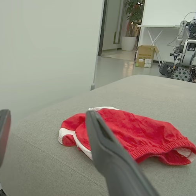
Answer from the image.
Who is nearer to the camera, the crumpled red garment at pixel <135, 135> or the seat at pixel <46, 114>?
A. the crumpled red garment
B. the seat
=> A.
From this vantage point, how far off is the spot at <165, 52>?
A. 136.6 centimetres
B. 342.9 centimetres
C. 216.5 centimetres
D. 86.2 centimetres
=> B.
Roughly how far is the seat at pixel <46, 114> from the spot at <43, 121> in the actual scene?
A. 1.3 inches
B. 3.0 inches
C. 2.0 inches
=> C.
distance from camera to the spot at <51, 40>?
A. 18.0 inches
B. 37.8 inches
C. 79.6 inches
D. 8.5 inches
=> B.
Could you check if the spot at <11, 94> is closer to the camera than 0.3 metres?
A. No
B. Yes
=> A.
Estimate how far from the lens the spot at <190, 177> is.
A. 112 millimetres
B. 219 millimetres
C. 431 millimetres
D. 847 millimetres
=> C.
